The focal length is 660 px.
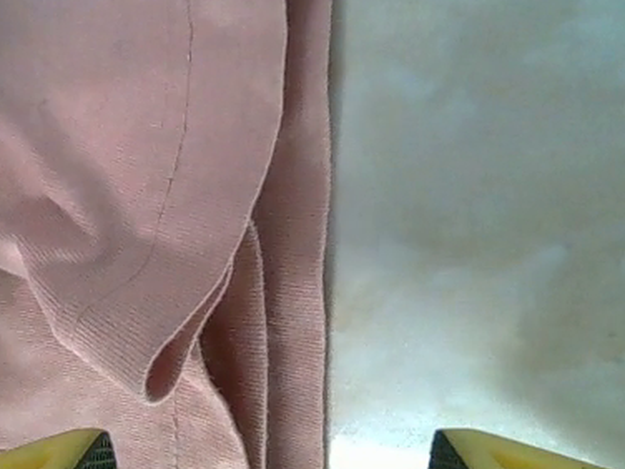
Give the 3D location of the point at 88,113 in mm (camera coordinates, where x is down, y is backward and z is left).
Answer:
(-26, -139, 49)

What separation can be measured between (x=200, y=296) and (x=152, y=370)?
0.015 m

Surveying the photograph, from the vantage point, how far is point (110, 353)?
0.114 meters

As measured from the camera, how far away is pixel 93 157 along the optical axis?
13.8 cm

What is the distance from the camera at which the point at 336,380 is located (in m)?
0.123

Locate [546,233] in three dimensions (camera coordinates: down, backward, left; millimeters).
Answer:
(0, -99, -34)

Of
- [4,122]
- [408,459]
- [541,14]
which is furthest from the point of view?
[4,122]

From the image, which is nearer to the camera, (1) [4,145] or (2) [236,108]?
(2) [236,108]

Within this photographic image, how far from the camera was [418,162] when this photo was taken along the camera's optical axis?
107 mm

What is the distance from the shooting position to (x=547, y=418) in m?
0.104

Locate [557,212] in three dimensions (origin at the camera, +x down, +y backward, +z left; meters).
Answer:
(-0.003, -0.097, -0.036)

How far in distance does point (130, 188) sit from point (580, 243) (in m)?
0.085

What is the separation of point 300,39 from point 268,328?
5.5 centimetres

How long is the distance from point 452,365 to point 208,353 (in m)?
0.048

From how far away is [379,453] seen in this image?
0.121 meters

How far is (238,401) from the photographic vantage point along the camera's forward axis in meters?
0.130

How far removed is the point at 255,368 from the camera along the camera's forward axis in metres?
0.127

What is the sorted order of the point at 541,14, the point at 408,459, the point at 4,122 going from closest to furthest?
1. the point at 541,14
2. the point at 408,459
3. the point at 4,122

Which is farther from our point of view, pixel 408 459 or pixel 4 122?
pixel 4 122

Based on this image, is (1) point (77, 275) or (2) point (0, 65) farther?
(2) point (0, 65)

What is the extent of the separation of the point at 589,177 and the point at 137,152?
0.085 metres

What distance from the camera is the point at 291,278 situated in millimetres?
123

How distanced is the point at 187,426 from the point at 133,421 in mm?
16
